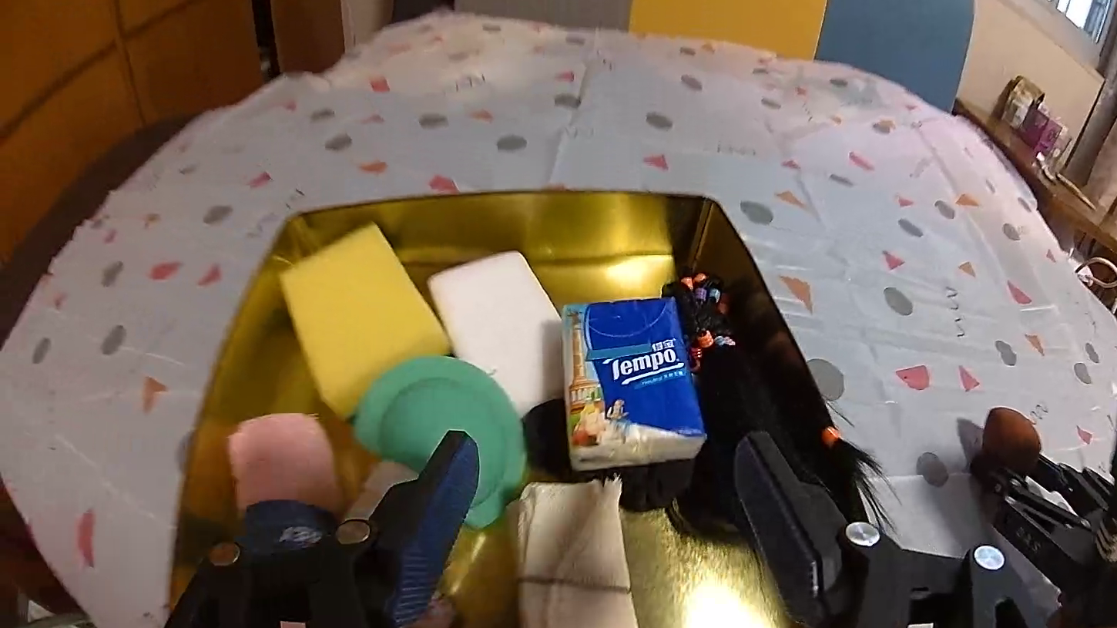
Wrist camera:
width of the tissue pack?
5.3 cm
which is deeper the folded cloth or the tissue pack
the tissue pack
Pick the nearer of the pink puff and the white sponge located at 501,320.
the pink puff
Depth to the gold box, please.
17.4 cm
